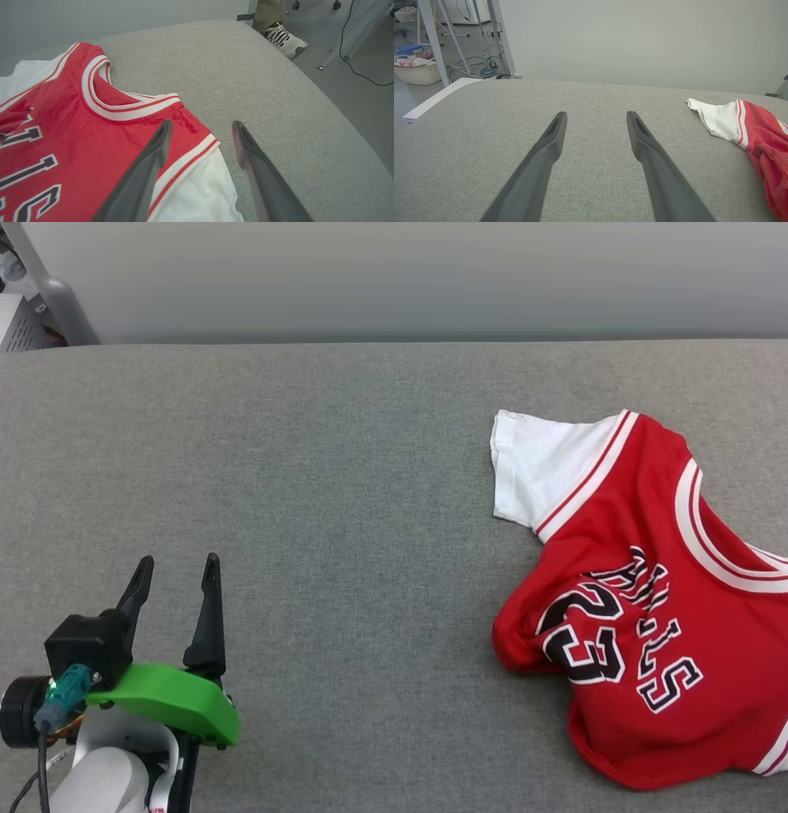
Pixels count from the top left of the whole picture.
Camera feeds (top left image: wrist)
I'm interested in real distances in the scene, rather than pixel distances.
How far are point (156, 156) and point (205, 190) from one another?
0.288 ft

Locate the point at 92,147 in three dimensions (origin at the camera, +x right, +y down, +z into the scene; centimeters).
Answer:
(-11.5, 4.1, 16.5)

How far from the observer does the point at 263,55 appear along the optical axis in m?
0.29

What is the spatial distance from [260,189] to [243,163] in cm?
1.9

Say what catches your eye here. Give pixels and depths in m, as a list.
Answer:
- collar [123,112]: 0.183 m

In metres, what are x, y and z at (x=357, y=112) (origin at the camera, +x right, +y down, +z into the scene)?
(0.735, 0.013, 0.658)

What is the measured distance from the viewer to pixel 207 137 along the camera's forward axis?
0.567 ft

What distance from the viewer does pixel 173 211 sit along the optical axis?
12.9 centimetres

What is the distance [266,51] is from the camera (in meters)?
0.30

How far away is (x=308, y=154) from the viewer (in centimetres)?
16.8

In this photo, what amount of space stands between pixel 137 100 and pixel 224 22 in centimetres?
32.3

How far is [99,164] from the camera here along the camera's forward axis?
156 mm

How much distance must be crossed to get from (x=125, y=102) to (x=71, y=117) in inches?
2.64

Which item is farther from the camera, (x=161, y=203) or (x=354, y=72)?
(x=354, y=72)

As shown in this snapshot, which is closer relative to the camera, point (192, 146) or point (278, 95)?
point (192, 146)

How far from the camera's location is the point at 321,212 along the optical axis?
13.6cm

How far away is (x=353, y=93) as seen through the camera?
0.73 meters

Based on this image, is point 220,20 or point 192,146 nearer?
point 192,146
